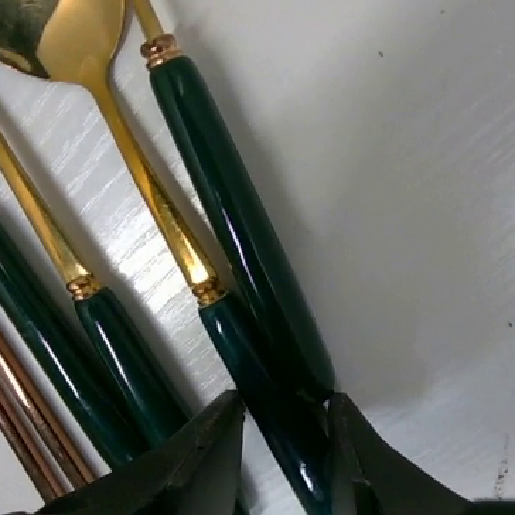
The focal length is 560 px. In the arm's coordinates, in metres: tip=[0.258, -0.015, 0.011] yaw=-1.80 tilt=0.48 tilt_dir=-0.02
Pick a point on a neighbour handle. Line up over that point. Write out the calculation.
Neighbour handle: at (238, 211)
Where the gripper would land: (283, 405)
Offset right in the image ≈ -0.008 m
Offset up in the image ≈ 0.053 m
Image right, in the arm's axes = (cos(yaw), sin(yaw)) = (cos(-1.80), sin(-1.80)) = (-0.227, -0.974)
Image up, in the arm's axes = (-sin(yaw), cos(yaw)) = (0.974, -0.227)
Move = offset right × image right + offset up × image up = -0.008 × (-0.227, -0.974) + 0.053 × (0.974, -0.227) = (0.053, -0.004) m
Target = tip + move = (0.258, -0.015) + (0.053, -0.004) = (0.311, -0.019) m
Length of the move = √(0.053² + (-0.004)²) = 0.053 m
Lined up before moving (within 0.02 m)? 0.053 ≥ 0.02, so no
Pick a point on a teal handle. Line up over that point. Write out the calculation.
Teal handle: at (239, 354)
Where the gripper would land: (283, 405)
Offset right in the image ≈ -0.009 m
Offset up in the image ≈ 0.018 m
Image right, in the arm's axes = (cos(yaw), sin(yaw)) = (cos(-1.80), sin(-1.80)) = (-0.227, -0.974)
Image up, in the arm's axes = (-sin(yaw), cos(yaw)) = (0.974, -0.227)
Move = offset right × image right + offset up × image up = -0.009 × (-0.227, -0.974) + 0.018 × (0.974, -0.227) = (0.020, 0.005) m
Target = tip + move = (0.258, -0.015) + (0.020, 0.005) = (0.278, -0.010) m
Length of the move = √(0.020² + 0.005²) = 0.021 m
Lined up before moving (within 0.02 m)? 0.021 ≥ 0.02, so no
